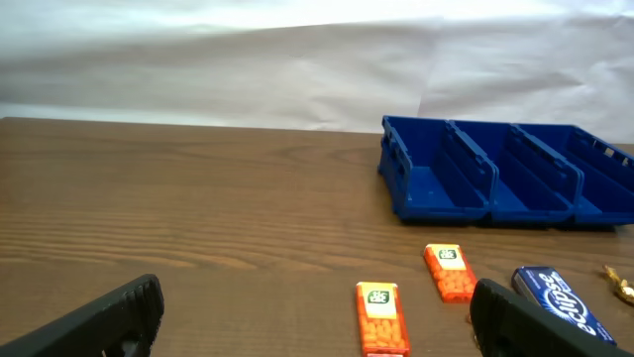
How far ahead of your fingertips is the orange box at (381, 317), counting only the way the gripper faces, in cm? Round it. 12 cm
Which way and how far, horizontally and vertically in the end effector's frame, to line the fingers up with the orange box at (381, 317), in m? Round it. right 0.05 m and down 0.15 m
